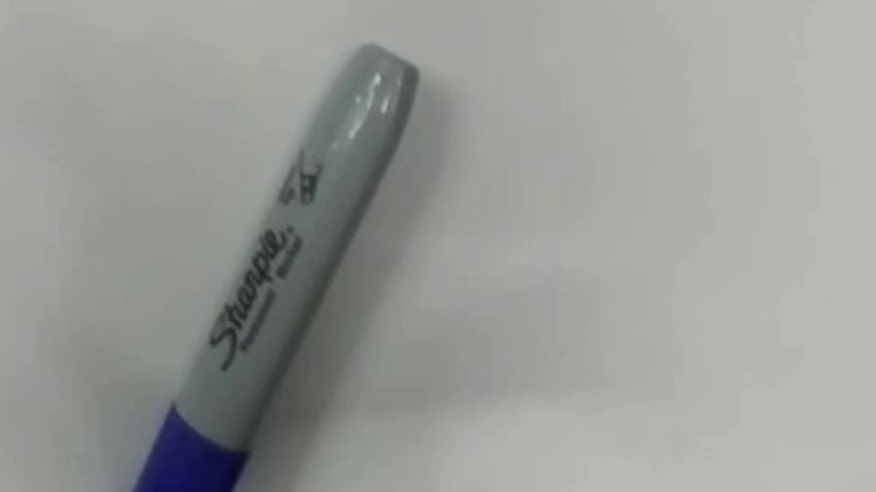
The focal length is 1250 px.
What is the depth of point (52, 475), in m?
0.29
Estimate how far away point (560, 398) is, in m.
0.29
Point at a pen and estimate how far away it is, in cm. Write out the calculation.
Location: (291, 262)
Opposite edges: (214, 319), (292, 357)
Apparent size = sqrt((292 - 214)**2 + (357 - 319)**2) = 87 px
Actual size ~ 1.9 cm
Depth = focal length * actual size / apparent size = 1250 * 1.9 / 87 = 27.3 cm
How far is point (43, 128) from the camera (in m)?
0.26
